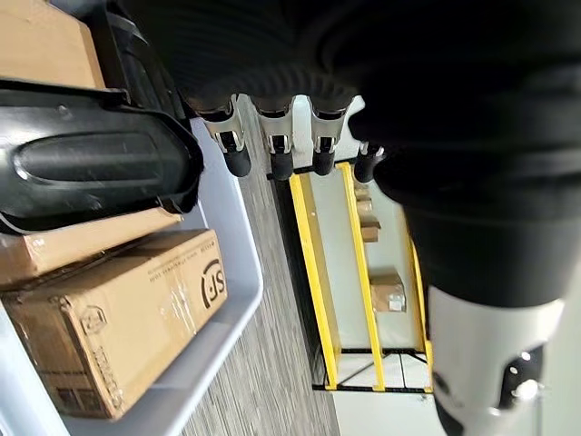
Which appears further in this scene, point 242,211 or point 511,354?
point 242,211

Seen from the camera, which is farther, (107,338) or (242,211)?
(242,211)

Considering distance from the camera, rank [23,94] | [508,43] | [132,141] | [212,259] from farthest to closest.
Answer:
[212,259], [132,141], [23,94], [508,43]

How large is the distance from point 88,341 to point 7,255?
9.6 cm

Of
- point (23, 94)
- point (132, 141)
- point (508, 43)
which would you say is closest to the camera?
point (508, 43)

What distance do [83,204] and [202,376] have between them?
0.752ft

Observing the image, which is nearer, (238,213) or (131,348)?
(131,348)

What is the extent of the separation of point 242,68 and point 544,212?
76 millimetres

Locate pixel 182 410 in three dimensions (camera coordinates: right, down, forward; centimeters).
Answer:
(-11.9, 18.2, 29.7)

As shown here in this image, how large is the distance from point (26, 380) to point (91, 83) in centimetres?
31.6

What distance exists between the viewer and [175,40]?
72mm

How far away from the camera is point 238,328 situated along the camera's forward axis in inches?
16.84

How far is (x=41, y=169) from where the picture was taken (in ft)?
0.837

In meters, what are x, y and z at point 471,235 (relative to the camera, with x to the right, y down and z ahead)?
(0.034, 0.000, 0.055)

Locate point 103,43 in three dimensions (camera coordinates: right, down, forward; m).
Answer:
(-0.224, -0.224, 0.329)

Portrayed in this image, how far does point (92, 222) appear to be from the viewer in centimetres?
28.7

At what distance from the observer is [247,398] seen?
3.710 ft

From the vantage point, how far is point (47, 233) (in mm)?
245

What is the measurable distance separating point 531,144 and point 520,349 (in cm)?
4.0

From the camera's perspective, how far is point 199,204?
0.484 metres

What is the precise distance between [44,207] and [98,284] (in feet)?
0.270

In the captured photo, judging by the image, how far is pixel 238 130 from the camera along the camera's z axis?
14.0 centimetres

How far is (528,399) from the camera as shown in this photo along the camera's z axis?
6.2 cm
